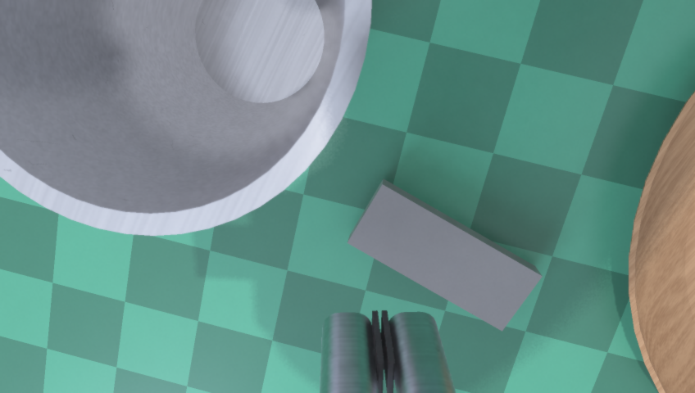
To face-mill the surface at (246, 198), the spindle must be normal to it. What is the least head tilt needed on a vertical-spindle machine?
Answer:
About 0 deg
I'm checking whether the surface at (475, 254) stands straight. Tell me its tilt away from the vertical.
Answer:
About 90 deg
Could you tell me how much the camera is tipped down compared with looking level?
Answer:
About 75 deg
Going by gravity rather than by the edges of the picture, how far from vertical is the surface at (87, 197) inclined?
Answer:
About 8 deg
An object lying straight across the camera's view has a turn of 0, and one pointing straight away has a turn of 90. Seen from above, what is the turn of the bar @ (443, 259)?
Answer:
About 29 deg
